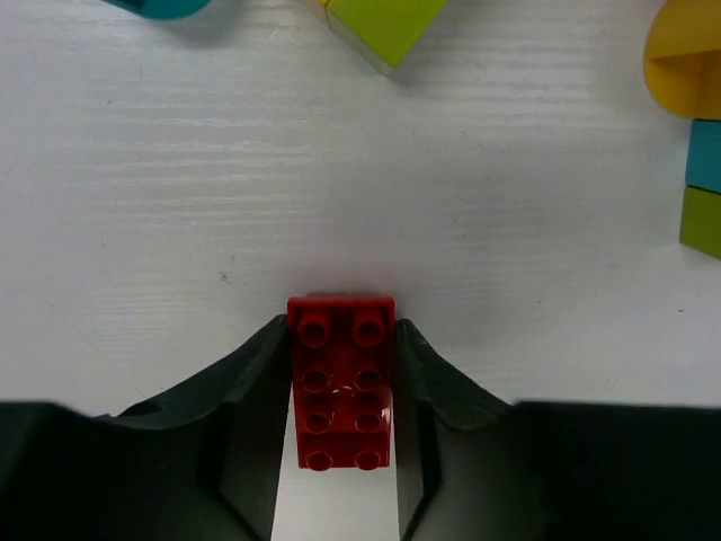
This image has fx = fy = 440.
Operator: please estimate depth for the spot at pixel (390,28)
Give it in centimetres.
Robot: 9.0 centimetres
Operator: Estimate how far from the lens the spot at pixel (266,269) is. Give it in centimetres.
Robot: 14.2 centimetres
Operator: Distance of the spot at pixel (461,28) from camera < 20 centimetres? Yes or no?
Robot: Yes
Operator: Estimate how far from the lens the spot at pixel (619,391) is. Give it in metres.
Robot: 0.164 metres
